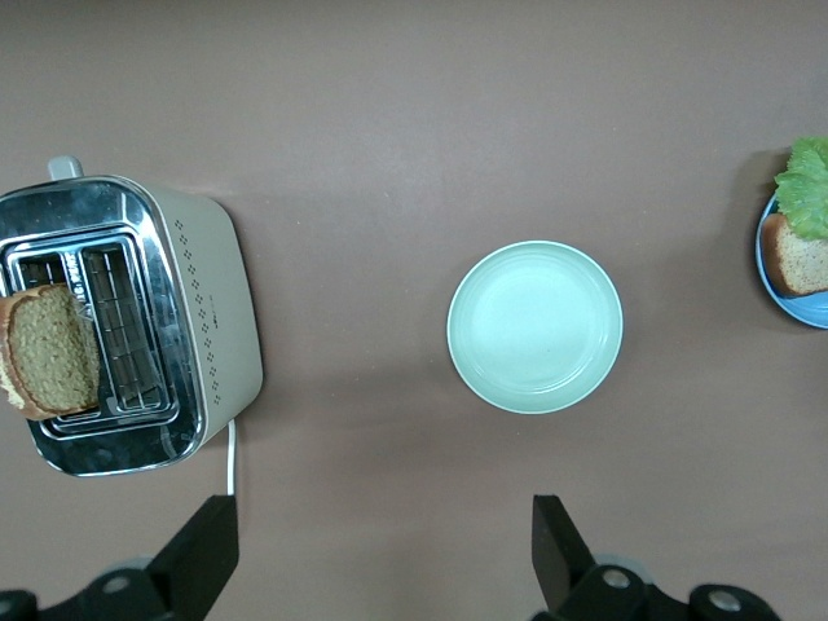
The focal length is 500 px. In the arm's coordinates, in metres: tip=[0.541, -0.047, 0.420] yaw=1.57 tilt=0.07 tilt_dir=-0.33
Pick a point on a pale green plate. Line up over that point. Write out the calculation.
Pale green plate: pixel (536, 317)
Spot straight below the gripper: (418, 311)
Gap right in the image ≈ 0.137 m
Gap up in the image ≈ -0.009 m
Image right, in the arm's axes = (cos(yaw), sin(yaw)) = (cos(1.57), sin(1.57)) = (0.001, 1.000)
Image up, in the arm's axes = (-sin(yaw), cos(yaw)) = (-1.000, 0.001)
Move = gap right × image right + gap up × image up = 0.137 × (0.001, 1.000) + (-0.009) × (-1.000, 0.001) = (0.009, 0.137) m
New position = tip + move = (0.541, -0.047) + (0.009, 0.137) = (0.550, 0.090) m
Length of the move = √(0.009² + 0.137²) = 0.137 m
Lined up before the move (within 0.02 m)? 0.137 ≥ 0.02, so no
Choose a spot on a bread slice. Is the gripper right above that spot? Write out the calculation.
Bread slice: pixel (49, 362)
Spot straight below the gripper: (418, 311)
Gap right in the image ≈ -0.288 m
Gap up in the image ≈ -0.006 m
Image right, in the arm's axes = (cos(yaw), sin(yaw)) = (cos(1.57), sin(1.57)) = (0.001, 1.000)
Image up, in the arm's axes = (-sin(yaw), cos(yaw)) = (-1.000, 0.001)
Move = gap right × image right + gap up × image up = -0.288 × (0.001, 1.000) + (-0.006) × (-1.000, 0.001) = (0.006, -0.288) m
New position = tip + move = (0.541, -0.047) + (0.006, -0.288) = (0.547, -0.335) m
Length of the move = √(0.006² + (-0.288)²) = 0.288 m
Lined up (within 0.02 m)? 0.288 ≥ 0.02, so no
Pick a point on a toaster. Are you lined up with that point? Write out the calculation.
Toaster: pixel (145, 255)
Spot straight below the gripper: (418, 311)
Gap right in the image ≈ -0.215 m
Gap up in the image ≈ 0.076 m
Image right, in the arm's axes = (cos(yaw), sin(yaw)) = (cos(1.57), sin(1.57)) = (0.001, 1.000)
Image up, in the arm's axes = (-sin(yaw), cos(yaw)) = (-1.000, 0.001)
Move = gap right × image right + gap up × image up = -0.215 × (0.001, 1.000) + 0.076 × (-1.000, 0.001) = (-0.076, -0.215) m
New position = tip + move = (0.541, -0.047) + (-0.076, -0.215) = (0.465, -0.262) m
Length of the move = √((-0.076)² + (-0.215)²) = 0.228 m
Lined up (within 0.02 m)? 0.228 ≥ 0.02, so no
